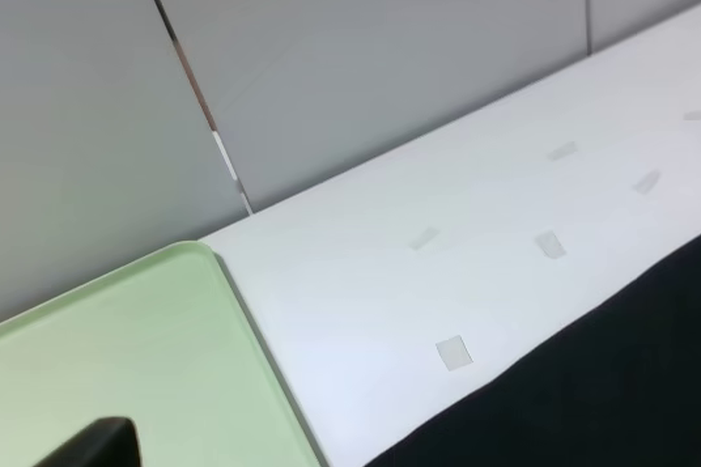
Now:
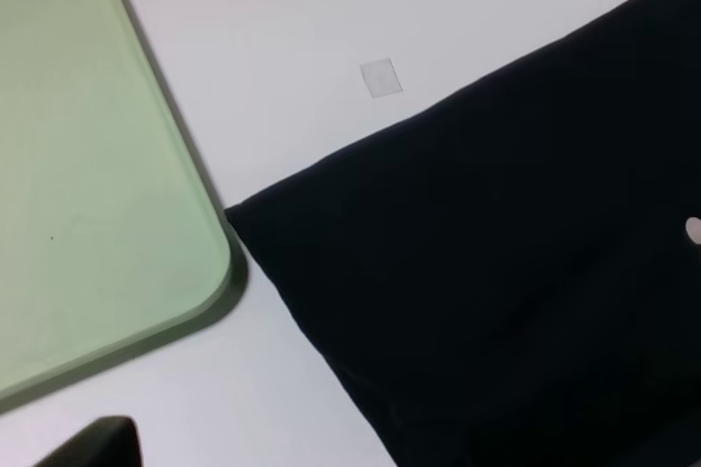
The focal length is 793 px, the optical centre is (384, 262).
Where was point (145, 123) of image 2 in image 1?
[268, 413]
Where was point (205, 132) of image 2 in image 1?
[316, 416]
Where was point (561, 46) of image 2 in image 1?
[600, 313]
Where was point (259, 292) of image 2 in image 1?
out of view
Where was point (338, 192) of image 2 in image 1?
[429, 459]
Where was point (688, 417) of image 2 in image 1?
out of view
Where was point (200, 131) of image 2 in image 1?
[312, 415]
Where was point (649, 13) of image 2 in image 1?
[671, 276]
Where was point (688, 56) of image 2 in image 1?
out of view
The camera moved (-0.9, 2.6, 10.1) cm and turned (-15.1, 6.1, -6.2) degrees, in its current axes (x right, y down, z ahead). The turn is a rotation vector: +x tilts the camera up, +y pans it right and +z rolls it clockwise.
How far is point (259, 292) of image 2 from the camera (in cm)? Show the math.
In image 1: out of view, so can't triangulate
Estimated depth ≈ 41.2 cm
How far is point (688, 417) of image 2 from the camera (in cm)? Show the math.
In image 1: out of view, so can't triangulate
Estimated depth ≈ 36.4 cm
